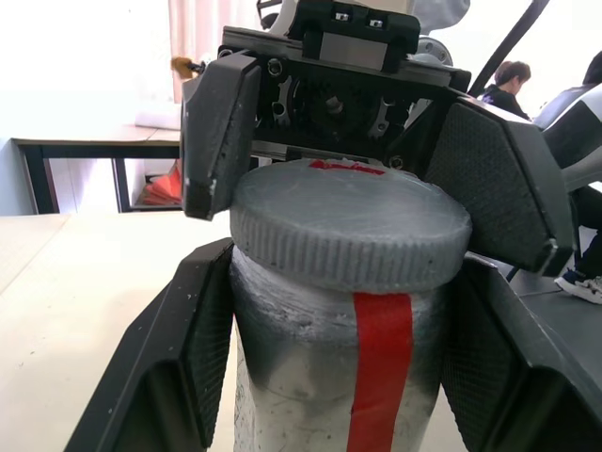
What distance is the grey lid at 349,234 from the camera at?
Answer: 60 millimeters
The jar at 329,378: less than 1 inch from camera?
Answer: No
